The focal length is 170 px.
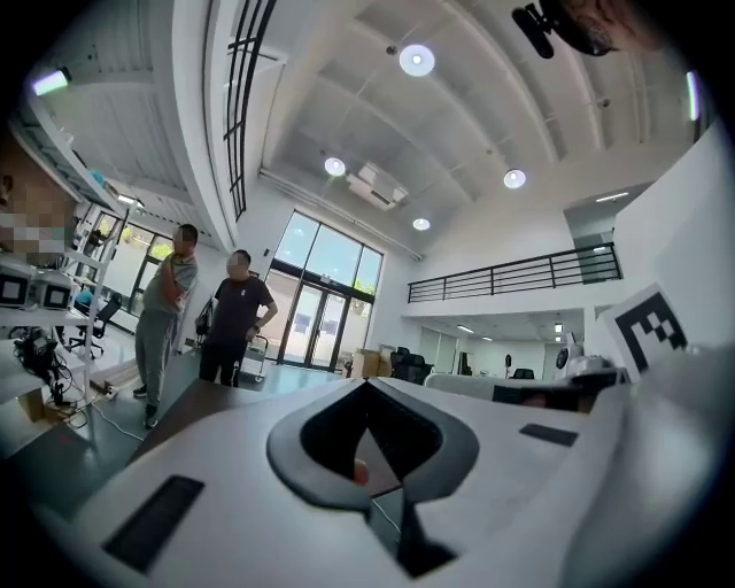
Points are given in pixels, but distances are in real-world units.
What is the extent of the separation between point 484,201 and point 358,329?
19.778 feet

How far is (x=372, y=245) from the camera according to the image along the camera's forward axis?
609.6cm

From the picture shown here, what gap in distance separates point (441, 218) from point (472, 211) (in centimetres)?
116.2

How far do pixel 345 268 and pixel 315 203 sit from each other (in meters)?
2.23

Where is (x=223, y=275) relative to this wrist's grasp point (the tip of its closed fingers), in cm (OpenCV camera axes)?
(-340.4, -50.5, 335.2)

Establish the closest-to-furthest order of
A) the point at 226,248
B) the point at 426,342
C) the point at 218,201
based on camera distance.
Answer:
the point at 218,201, the point at 226,248, the point at 426,342

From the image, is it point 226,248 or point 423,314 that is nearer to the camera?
point 226,248

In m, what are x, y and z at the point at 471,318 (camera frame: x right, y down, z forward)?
(3.171, 0.745, 4.731)

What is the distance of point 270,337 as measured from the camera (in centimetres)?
420.1

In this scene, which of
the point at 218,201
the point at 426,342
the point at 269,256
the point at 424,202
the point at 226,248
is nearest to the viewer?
the point at 218,201

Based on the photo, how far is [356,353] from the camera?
4.75 metres

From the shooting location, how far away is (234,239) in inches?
131.78

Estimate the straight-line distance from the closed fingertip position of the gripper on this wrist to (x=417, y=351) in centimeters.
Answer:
724.8

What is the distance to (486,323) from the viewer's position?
482.9cm

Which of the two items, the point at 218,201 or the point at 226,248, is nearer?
the point at 218,201

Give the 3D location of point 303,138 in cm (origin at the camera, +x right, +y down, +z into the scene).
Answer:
(-168.6, -424.5, 364.3)

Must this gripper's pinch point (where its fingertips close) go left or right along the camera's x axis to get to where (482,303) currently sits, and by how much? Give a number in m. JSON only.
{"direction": "right", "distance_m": 3.087}

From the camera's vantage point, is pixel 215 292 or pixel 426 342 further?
pixel 426 342

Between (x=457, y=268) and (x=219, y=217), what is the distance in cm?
612.0

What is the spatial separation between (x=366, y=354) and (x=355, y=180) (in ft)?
15.68

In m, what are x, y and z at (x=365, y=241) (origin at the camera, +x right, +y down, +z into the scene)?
(-0.001, -1.853, 6.005)

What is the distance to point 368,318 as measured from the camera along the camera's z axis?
5.98 m

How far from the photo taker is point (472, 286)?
4.53m

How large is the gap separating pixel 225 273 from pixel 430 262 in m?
6.41

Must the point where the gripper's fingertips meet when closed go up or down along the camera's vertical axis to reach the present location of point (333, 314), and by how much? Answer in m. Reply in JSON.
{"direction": "down", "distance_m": 0.577}

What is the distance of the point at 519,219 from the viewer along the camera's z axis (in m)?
3.67

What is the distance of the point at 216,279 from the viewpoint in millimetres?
3359
